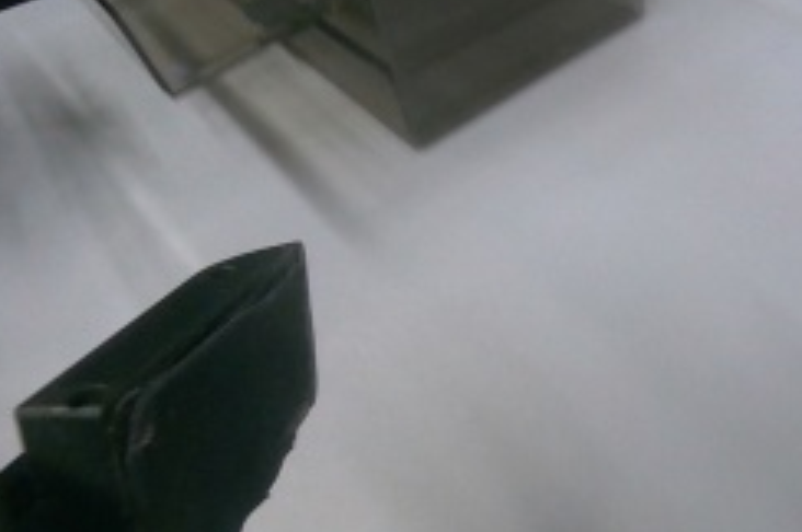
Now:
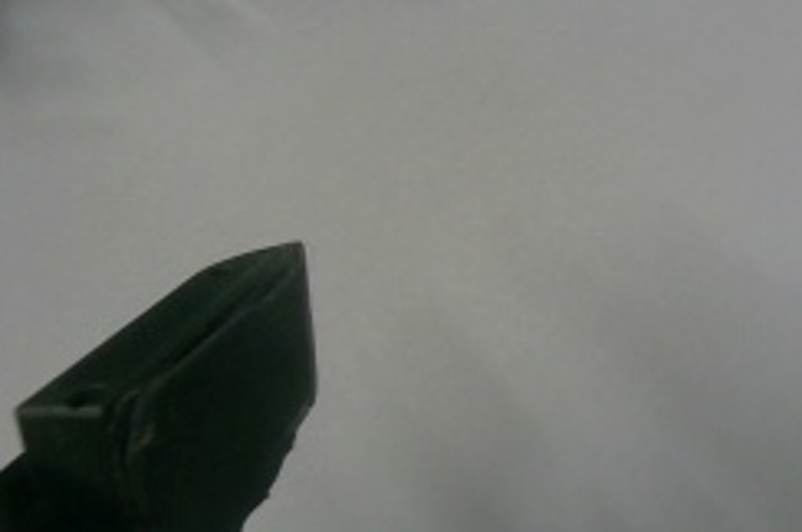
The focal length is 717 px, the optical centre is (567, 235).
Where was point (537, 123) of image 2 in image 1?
[521, 482]
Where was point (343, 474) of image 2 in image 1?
out of view
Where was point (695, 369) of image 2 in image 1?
out of view
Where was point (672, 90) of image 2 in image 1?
[673, 434]
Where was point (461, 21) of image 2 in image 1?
[440, 310]
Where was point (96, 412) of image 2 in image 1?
on the gripper
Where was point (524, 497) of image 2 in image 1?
out of view
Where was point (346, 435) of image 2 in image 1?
out of view
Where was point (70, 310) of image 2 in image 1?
out of view
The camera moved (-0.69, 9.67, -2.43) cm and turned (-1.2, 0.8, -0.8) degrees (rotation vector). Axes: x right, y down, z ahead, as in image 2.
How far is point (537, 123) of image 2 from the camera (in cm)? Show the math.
Match in image 1: (521, 482)
Lens distortion: small
With the camera's turn undone = (521, 482) rotated by (1.2, -0.8, 0.8) degrees = (508, 465)
Parallax in y = 465 − 123 = 342 px
Pixels from centre = 465 − 235 = 230 px
Depth = (focal length × move down − pixels from centre × move ahead) / parallax = (717 × 9.67 − 230 × (-2.43)) / 342 = (6933.39 − (-558.9)) / 342 = 7492.29 / 342 = 21.9 cm
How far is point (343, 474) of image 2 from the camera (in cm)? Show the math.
Match in image 1: out of view, so can't triangulate
Depth ≈ 15.0 cm
